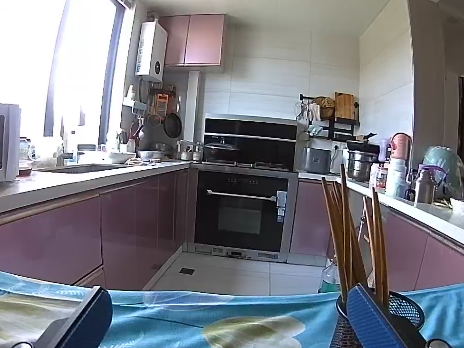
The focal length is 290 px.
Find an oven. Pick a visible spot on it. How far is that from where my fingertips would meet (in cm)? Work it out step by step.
Where the fingertips would meet: pixel (228, 281), depth ≈ 13.1 cm
Oven: pixel (243, 207), depth ≈ 247.3 cm
Forward = object depth − fingertip depth = 247.3 − 13.1 = 234.2 cm
Right of the fingertips ≈ 12.2 cm
Down from the fingertips ≈ -1.3 cm
Total distance = √(forward² + right² + down²) = √(234.2² + 12.2² + (-1.3)²) = 234.5 cm
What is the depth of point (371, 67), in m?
2.258
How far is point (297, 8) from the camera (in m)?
2.162
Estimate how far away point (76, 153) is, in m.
1.624
